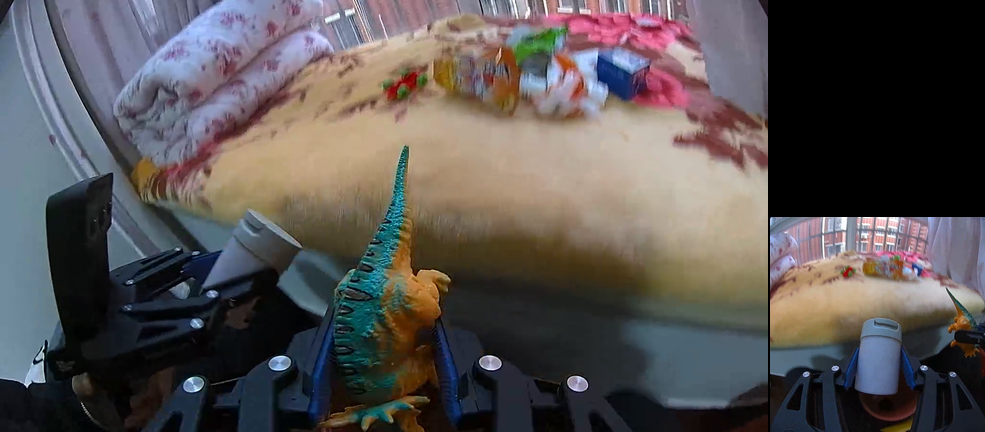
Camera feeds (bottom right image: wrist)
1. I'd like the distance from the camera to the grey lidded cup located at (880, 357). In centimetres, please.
8.9cm.
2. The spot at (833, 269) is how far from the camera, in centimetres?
36.6cm.
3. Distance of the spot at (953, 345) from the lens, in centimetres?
11.4cm.
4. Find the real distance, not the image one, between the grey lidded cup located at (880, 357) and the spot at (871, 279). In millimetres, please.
271mm.
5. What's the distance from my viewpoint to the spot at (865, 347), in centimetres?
9.9cm.
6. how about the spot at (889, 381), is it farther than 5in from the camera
No.
